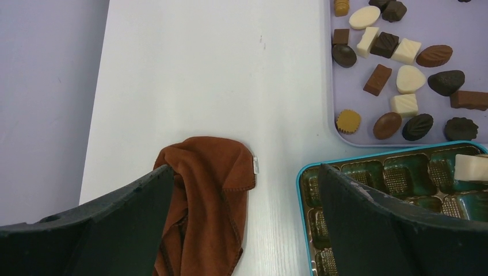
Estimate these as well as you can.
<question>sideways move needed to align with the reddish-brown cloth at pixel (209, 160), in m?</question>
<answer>0.053 m left</answer>
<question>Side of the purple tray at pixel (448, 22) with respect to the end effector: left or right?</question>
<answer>right</answer>
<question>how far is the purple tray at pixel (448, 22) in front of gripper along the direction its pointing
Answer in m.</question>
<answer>0.234 m</answer>
